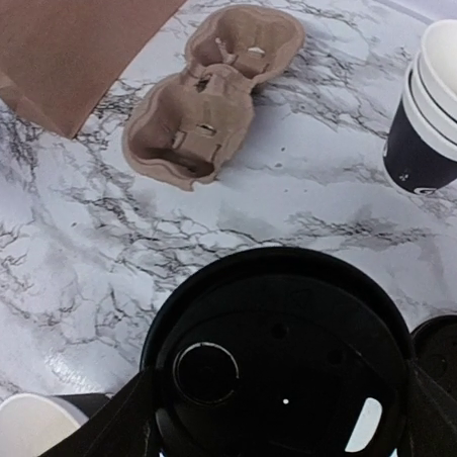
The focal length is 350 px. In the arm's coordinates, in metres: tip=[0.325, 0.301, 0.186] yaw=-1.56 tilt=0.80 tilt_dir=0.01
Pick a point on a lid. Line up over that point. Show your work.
Lid: at (270, 350)
Spot straight below the gripper: (278, 388)
Offset right in the image: about -0.002 m
Offset up in the image: about 0.012 m
Image right, in the arm's axes = (cos(yaw), sin(yaw)) = (cos(-1.56), sin(-1.56)) = (0.011, -1.000)
Image up, in the arm's axes = (-sin(yaw), cos(yaw)) = (1.000, 0.011)
Move = offset right * image right + offset up * image up = -0.002 * (0.011, -1.000) + 0.012 * (1.000, 0.011) = (0.012, 0.002) m
Goal = tip + move = (0.325, 0.301) + (0.012, 0.002) = (0.337, 0.303) m
Length of the move = sqrt(0.012^2 + 0.002^2) = 0.012 m
Already lined up (within 0.02 m)? 0.012 < 0.02, so yes
